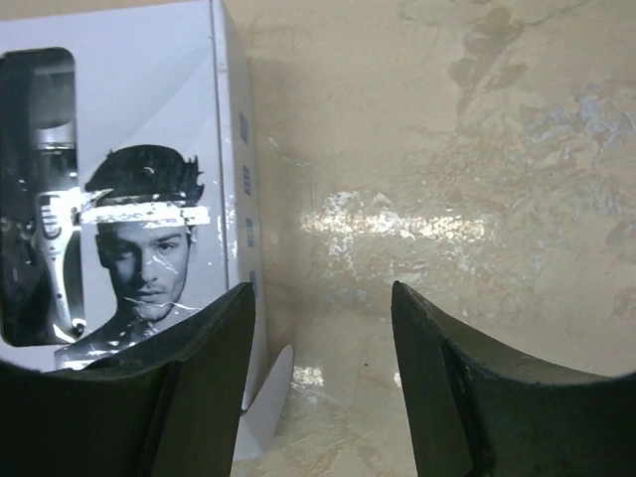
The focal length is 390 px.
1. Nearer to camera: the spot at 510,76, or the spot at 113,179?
The spot at 113,179.
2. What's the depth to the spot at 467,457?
71 millimetres.
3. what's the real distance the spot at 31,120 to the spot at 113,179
55 millimetres.
